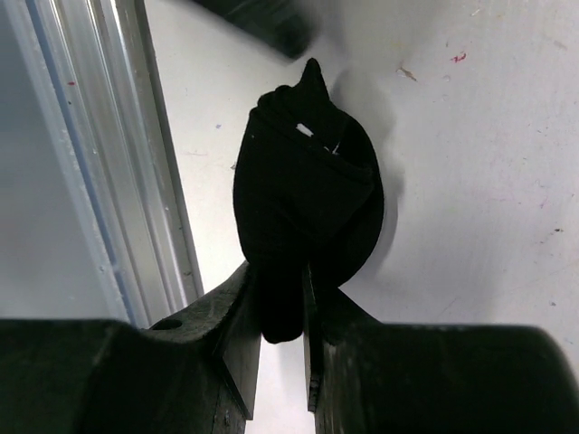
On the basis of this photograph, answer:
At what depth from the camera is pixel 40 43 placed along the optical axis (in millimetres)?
187

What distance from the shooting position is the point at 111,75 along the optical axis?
170 millimetres

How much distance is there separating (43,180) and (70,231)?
0.127ft

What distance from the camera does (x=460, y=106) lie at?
101 mm

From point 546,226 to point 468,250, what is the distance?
0.90 inches

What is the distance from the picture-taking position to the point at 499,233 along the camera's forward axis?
4.26 inches

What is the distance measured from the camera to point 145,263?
0.221m

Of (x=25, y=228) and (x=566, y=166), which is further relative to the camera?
(x=25, y=228)

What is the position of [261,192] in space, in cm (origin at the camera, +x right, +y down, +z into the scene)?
(-1.1, -0.7, 11.1)

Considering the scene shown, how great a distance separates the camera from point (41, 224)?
0.914ft

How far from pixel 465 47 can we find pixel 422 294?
0.082 metres

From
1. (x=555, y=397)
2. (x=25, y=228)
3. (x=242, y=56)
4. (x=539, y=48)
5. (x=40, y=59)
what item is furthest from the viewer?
(x=25, y=228)

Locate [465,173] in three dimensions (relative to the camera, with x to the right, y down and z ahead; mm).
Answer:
(51, -13, 107)

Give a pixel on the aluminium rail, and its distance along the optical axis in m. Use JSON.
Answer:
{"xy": [91, 162], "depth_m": 0.207}

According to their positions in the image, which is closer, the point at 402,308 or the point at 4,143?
the point at 402,308

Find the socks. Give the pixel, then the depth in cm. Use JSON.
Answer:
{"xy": [308, 194], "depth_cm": 10.9}

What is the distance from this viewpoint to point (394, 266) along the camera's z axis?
0.432 feet

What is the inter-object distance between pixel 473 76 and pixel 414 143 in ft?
0.079

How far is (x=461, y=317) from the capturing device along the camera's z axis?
12.6 cm
